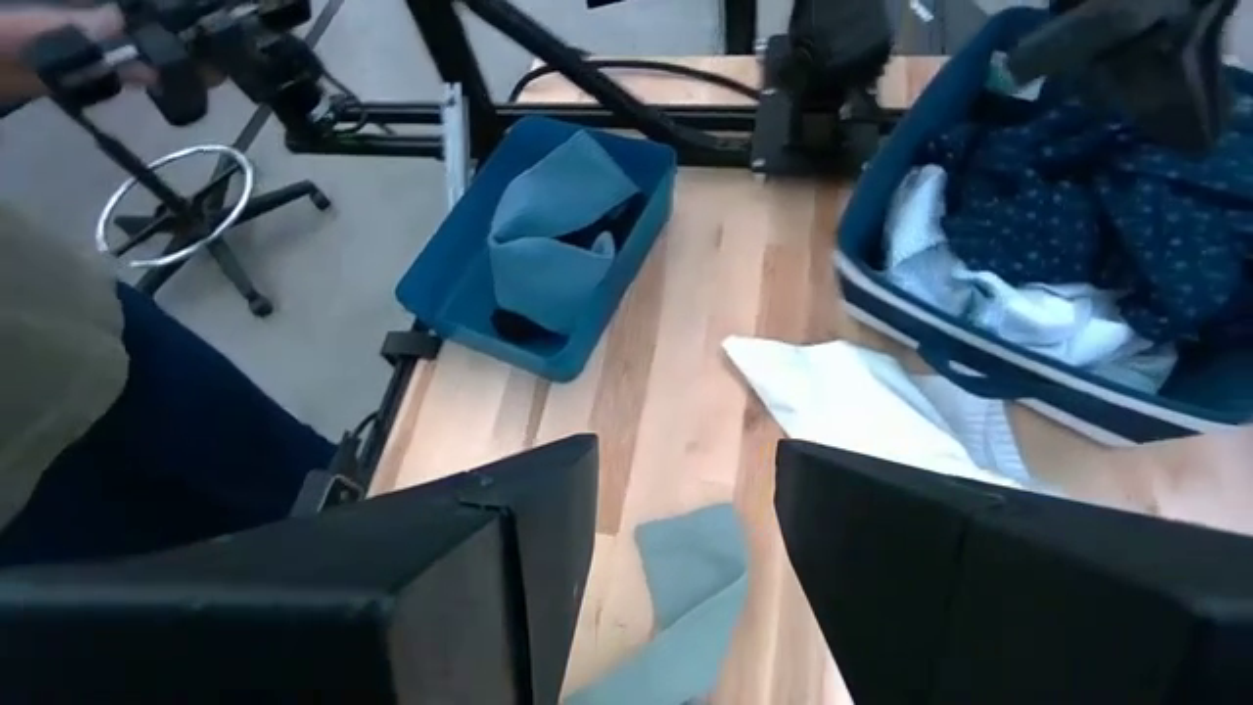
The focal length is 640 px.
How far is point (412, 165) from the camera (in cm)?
197.8
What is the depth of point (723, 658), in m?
0.461
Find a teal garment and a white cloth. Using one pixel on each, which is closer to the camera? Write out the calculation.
Teal garment: at (568, 192), depth: about 62.3 cm
White cloth: at (846, 402), depth: about 51.9 cm
Compare the depths: 51.9 < 62.3
Closer to the camera: white cloth
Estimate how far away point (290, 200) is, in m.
1.886
